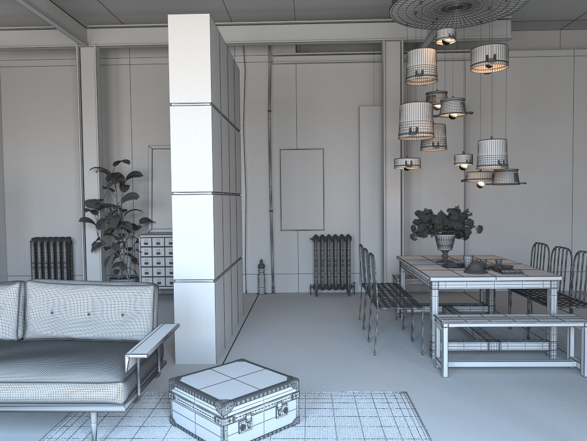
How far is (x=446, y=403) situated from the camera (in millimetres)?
3801

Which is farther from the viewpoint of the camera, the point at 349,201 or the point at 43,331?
the point at 349,201

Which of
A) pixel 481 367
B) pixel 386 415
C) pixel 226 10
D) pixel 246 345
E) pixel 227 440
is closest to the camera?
pixel 227 440

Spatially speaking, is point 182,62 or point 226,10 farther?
point 226,10

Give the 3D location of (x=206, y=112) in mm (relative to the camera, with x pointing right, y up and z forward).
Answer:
(-802, 992, 4693)

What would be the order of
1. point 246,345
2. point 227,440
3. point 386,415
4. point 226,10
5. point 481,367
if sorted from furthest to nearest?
point 226,10 → point 246,345 → point 481,367 → point 386,415 → point 227,440

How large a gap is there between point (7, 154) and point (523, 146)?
8.45m

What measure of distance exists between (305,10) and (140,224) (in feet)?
14.0

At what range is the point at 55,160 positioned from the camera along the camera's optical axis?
8403mm

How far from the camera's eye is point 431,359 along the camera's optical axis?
484cm

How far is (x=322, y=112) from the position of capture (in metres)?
8.25

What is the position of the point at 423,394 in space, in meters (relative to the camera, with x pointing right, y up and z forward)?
(1.02, -1.36, 3.98)

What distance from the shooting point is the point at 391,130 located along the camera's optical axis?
25.0 feet

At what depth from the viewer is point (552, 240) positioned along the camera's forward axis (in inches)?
324

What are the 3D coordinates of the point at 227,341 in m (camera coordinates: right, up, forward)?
(-0.71, -1.30, 5.45)

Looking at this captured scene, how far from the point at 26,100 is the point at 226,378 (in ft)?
22.9

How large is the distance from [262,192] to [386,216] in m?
2.06

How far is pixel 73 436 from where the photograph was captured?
3.34m

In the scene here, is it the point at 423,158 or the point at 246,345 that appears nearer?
the point at 246,345

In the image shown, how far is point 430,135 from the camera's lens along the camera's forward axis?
18.8ft

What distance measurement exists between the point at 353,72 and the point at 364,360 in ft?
16.5

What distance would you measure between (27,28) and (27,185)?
2.48 m

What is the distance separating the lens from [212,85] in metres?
4.77
